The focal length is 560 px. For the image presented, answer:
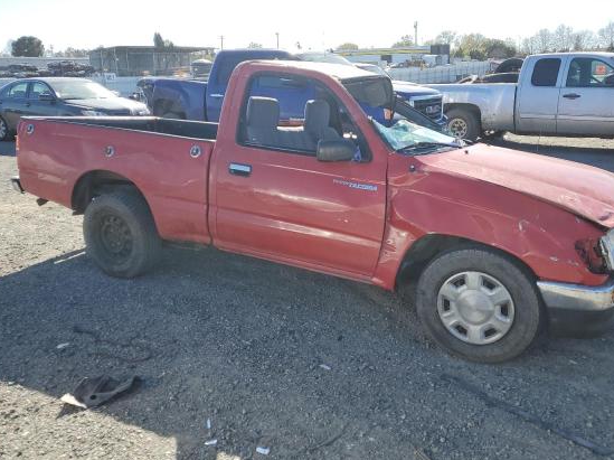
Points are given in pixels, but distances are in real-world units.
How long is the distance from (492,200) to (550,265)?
19.8 inches

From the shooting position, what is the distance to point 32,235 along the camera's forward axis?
6479mm

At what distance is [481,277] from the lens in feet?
11.2

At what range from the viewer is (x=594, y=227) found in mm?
3188

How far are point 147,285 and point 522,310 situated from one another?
10.3 feet

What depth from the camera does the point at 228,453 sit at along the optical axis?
9.20 feet

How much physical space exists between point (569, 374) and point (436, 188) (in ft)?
4.64

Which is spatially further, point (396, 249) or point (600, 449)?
point (396, 249)

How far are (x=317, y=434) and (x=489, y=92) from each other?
10161 millimetres

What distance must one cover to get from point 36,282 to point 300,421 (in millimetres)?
3177

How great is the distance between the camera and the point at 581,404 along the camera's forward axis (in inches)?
123

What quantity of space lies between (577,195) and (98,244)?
13.0 feet

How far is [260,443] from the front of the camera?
287 cm

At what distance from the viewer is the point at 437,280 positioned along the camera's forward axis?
140 inches

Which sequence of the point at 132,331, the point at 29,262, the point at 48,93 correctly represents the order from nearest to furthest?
1. the point at 132,331
2. the point at 29,262
3. the point at 48,93

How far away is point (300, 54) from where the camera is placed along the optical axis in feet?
35.3

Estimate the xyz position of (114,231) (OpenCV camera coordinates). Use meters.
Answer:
(-1.72, 0.01, 5.06)

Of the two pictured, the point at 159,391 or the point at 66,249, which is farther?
the point at 66,249

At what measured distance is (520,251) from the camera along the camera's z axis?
10.6ft

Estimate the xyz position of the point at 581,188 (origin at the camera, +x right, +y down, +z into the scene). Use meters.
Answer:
(1.81, -0.27, 3.64)

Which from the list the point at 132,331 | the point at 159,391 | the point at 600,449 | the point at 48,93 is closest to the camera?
the point at 600,449

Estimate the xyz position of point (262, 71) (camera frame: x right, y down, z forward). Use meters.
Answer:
(-0.33, -1.19, 4.22)

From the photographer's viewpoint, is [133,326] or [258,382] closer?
[258,382]
